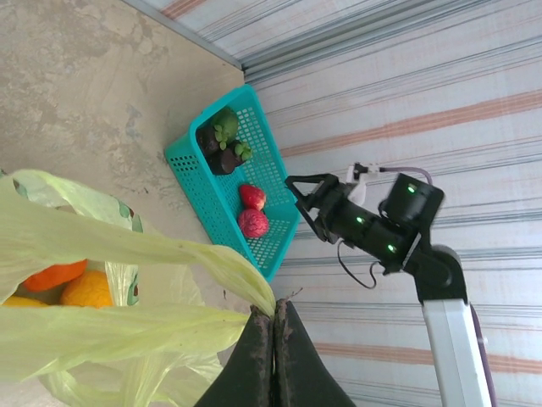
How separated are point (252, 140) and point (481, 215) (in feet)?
1.706

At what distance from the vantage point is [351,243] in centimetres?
49.2

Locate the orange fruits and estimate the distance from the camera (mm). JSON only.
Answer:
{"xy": [55, 275], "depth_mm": 350}

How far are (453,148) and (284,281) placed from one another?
528 millimetres

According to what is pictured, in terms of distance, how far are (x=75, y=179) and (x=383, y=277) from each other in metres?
0.671

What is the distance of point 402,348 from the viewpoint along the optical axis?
2.530 feet

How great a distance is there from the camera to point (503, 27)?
66.3 centimetres

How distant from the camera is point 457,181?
27.99 inches

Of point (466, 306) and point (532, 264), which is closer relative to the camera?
point (466, 306)

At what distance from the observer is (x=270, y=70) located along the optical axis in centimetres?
90.8

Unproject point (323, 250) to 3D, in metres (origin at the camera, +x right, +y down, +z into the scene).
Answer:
(0.144, 0.127, 0.857)

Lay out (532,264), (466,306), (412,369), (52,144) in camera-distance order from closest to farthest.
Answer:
(466,306) < (52,144) < (532,264) < (412,369)

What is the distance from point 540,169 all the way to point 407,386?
55.4 cm

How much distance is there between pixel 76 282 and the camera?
380 millimetres

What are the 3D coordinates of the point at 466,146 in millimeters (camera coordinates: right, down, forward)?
(426, -118, 701)

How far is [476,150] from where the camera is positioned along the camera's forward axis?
2.274 ft

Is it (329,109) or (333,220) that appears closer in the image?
(333,220)

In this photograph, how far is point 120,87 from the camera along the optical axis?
53.7 centimetres
